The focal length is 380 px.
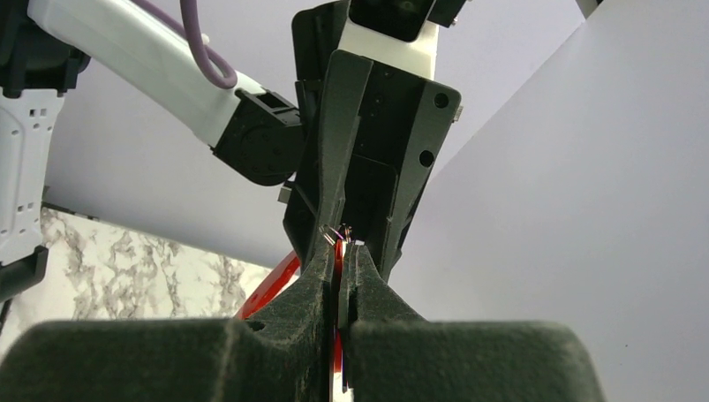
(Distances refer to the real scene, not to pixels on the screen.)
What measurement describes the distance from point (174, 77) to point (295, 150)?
0.114 m

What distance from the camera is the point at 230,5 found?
60.9 cm

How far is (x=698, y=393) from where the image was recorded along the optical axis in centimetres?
53.1

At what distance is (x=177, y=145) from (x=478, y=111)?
0.681m

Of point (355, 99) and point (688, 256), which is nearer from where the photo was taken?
point (355, 99)

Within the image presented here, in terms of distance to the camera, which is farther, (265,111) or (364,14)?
(265,111)

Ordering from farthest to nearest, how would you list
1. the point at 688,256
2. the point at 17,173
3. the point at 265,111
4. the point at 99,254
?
the point at 99,254
the point at 688,256
the point at 17,173
the point at 265,111

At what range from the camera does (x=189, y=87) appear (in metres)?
0.303

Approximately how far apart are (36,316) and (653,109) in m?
1.052

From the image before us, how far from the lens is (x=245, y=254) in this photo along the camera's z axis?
0.968 meters

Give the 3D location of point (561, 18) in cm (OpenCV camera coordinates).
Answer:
(46.4, -40.9, 84.2)

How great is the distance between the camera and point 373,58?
0.211 m

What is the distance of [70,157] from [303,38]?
603 millimetres

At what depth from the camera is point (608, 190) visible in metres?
0.697

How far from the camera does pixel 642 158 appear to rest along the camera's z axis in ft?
2.207

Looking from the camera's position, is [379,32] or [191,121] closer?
[379,32]

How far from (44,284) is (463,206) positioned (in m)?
0.816

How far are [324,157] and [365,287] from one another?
0.311 ft

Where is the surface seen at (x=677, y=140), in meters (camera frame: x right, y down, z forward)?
(0.556, -0.103, 0.640)

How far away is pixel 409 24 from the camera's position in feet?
0.679

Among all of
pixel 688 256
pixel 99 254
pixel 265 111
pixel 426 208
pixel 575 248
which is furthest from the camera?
pixel 426 208

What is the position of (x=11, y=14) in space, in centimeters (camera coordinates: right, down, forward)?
(-26.2, -14.2, 29.6)

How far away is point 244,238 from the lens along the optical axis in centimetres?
92.8
